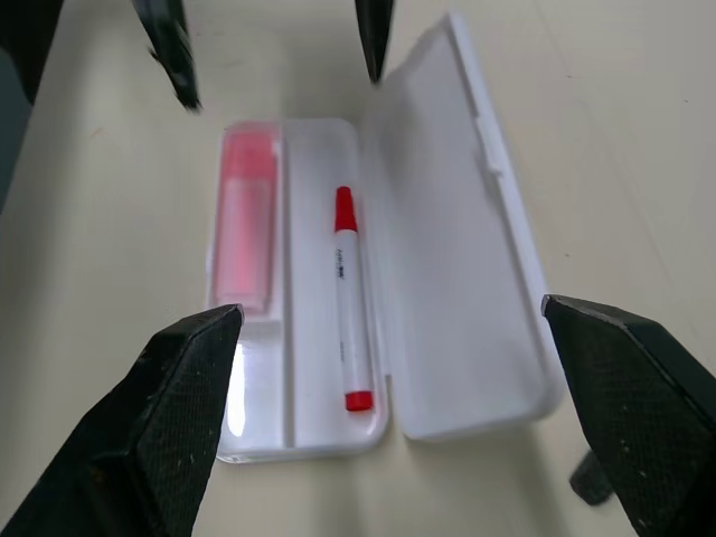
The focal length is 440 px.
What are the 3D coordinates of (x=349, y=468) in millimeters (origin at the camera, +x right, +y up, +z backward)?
(-1, -92, -202)

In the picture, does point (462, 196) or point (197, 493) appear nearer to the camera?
point (197, 493)

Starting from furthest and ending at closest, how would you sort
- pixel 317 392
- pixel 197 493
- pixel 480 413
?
pixel 317 392, pixel 480 413, pixel 197 493

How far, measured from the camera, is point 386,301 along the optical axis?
22.9 cm

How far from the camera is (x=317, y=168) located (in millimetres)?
276

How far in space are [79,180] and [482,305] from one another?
0.818 ft

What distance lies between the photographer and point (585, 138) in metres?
0.310

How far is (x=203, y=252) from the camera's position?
0.819 ft

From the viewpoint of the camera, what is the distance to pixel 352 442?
20.4 centimetres

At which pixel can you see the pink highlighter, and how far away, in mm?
(244, 235), 248 mm

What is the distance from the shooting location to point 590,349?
0.269ft

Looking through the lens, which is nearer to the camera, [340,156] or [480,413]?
[480,413]

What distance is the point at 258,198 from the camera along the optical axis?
25.9cm

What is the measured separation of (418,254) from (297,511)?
129 mm

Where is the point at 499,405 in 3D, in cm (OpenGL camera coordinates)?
(5.2, -4.9, -15.5)

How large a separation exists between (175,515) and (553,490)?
19.5 cm

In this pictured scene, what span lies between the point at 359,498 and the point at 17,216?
0.250 metres

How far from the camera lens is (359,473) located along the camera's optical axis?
0.659 ft
